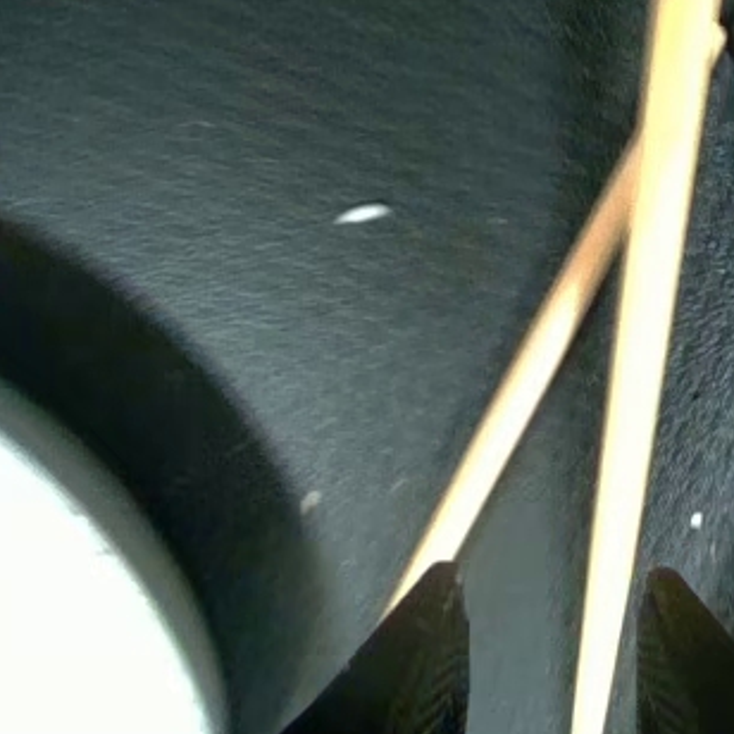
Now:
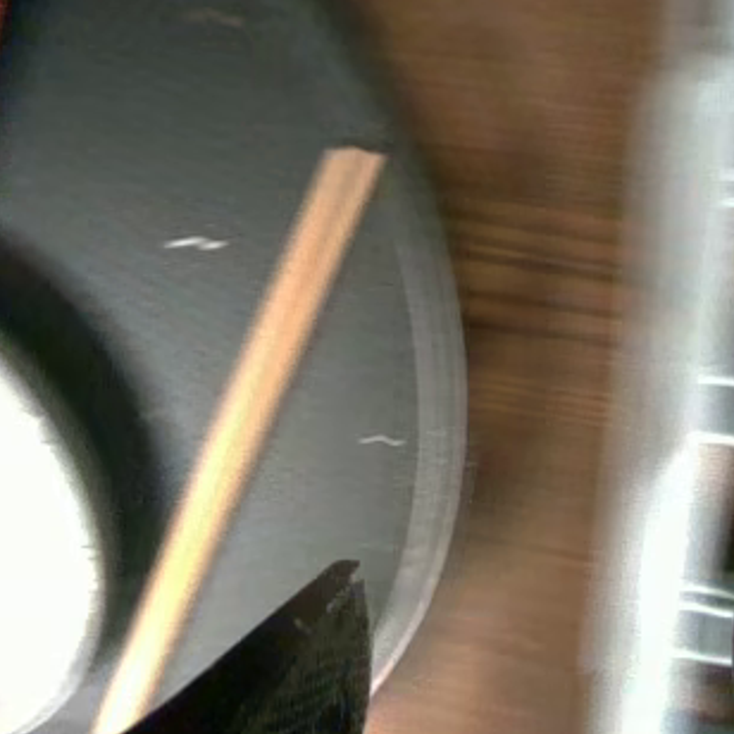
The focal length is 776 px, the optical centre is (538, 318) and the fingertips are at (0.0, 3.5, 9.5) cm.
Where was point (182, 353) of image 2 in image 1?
[352, 413]
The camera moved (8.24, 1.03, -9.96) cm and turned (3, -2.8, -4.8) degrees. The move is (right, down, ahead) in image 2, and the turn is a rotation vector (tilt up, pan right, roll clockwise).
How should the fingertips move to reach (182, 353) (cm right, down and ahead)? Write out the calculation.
Match in image 1: (352, 413)
Lens distortion: small
With the camera's turn undone = (352, 413) rotated by (-3, 2.8, 4.8) degrees = (382, 439)
Shift in x = 382 - 182 = 200 px
Pixels from centre = 382 - 538 = -156 px
Depth = (focal length * move right - pixels from centre * move ahead) / shift = (776 * 8.24 - (-156) * (-9.96)) / 200 = (6394.24 - 1553.76) / 200 = 4840.48 / 200 = 24.2 cm
Right of the camera = (x - centre x) * depth / focal length = (182 - 538) * 24.2 / 776 = -11.1 cm
Down from the camera = (y - centre y) * depth / focal length = (353 - 318) * 24.2 / 776 = 1.1 cm
Offset = (right, down, depth) - fingertips = (-11.1, 1.1, 24.2) - (0.0, 3.5, 9.5) = (-11.1, -2.4, 14.7) cm
Would the fingertips close on that exact spot? no
